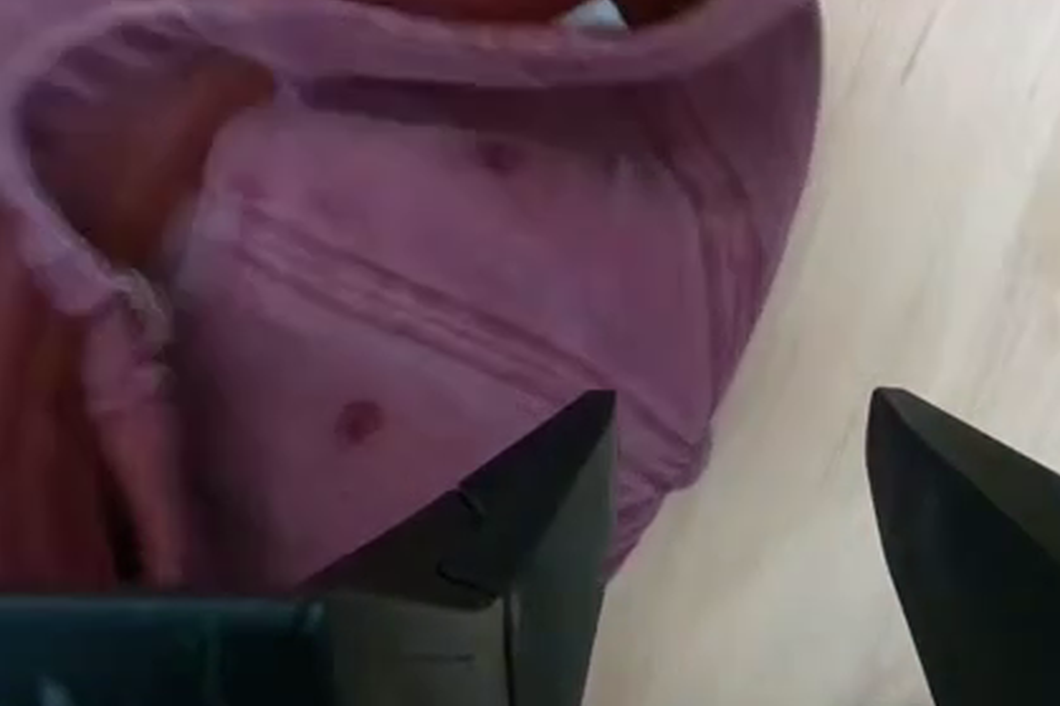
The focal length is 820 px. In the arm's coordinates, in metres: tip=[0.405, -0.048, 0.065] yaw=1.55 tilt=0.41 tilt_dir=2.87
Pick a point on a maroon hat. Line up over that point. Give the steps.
Maroon hat: at (411, 203)
Spot straight below the gripper: (675, 403)
Offset right in the picture: about -0.048 m
Offset up in the picture: about 0.037 m
Picture right, in the arm's axes = (cos(yaw), sin(yaw)) = (cos(1.55), sin(1.55)) = (0.021, 1.000)
Picture up, in the arm's axes = (-sin(yaw), cos(yaw)) = (-1.000, 0.021)
Move = offset right * picture right + offset up * picture up = -0.048 * (0.021, 1.000) + 0.037 * (-1.000, 0.021) = (-0.038, -0.047) m
New position = tip + move = (0.405, -0.048) + (-0.038, -0.047) = (0.367, -0.095) m
Length of the move = sqrt((-0.038)^2 + (-0.047)^2) = 0.060 m
Already lined up (within 0.02 m)? 0.060 >= 0.02, so no
